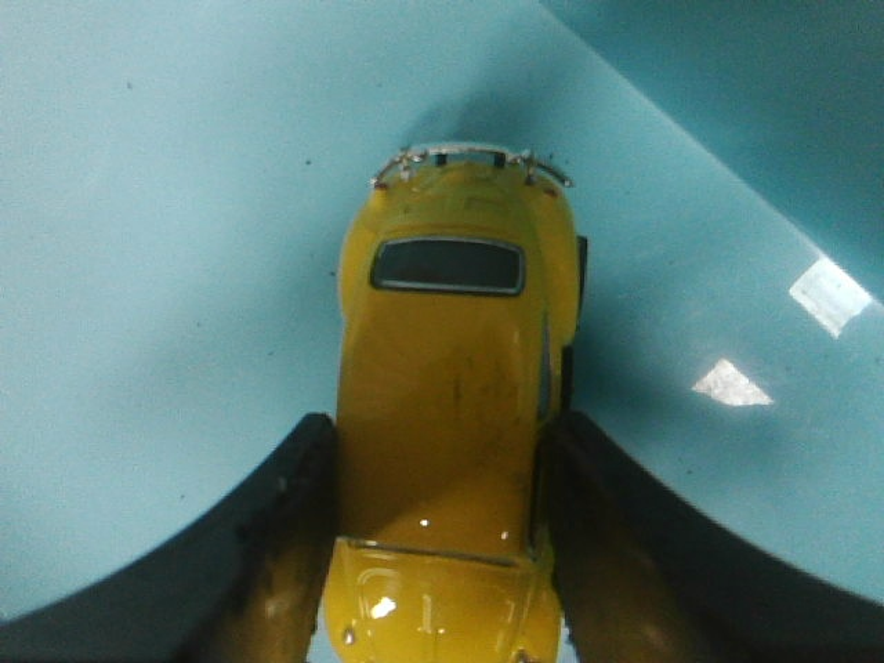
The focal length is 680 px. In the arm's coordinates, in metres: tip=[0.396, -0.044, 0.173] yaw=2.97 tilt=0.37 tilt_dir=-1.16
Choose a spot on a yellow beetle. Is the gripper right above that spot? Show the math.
Yellow beetle: at (464, 254)
Spot straight below the gripper: (440, 497)
Error right in the image ~ 0.003 m
Error up in the image ~ 0.041 m
Image right, in the arm's axes = (cos(yaw), sin(yaw)) = (cos(2.97), sin(2.97)) = (-0.985, 0.171)
Image up, in the arm's axes = (-sin(yaw), cos(yaw)) = (-0.171, -0.985)
Move = error right * image right + error up * image up = 0.003 * (-0.985, 0.171) + 0.041 * (-0.171, -0.985) = (-0.010, -0.040) m
New position = tip + move = (0.396, -0.044) + (-0.010, -0.040) = (0.386, -0.084) m
Distance to move = sqrt((-0.010)**2 + (-0.040)**2) = 0.041 m
Lined up (within 0.02 m)? 0.041 >= 0.02, so no
